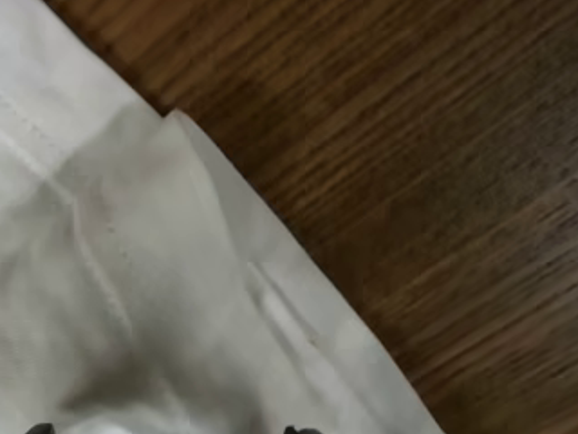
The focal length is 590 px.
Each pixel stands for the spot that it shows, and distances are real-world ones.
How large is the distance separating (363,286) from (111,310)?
0.050 metres

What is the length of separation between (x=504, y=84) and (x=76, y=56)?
3.06 inches

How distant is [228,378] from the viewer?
11.8cm

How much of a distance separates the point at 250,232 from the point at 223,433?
42mm

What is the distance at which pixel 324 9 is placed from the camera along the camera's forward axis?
10.8 cm

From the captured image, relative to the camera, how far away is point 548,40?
0.111 m

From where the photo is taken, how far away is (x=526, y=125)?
114mm

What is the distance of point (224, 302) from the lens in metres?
0.115

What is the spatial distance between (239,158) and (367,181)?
0.080 feet

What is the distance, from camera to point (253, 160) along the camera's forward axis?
0.367 ft

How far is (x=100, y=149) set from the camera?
110 millimetres

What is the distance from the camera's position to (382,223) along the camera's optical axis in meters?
0.115

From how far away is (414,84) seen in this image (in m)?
0.111

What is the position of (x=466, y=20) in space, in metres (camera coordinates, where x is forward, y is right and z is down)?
(0.110, 0.030, -0.034)

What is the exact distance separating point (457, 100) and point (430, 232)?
24mm

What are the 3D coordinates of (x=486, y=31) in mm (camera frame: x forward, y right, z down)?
(110, 34, -32)

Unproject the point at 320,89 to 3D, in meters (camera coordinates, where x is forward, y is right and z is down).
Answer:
(0.110, 0.005, -0.023)
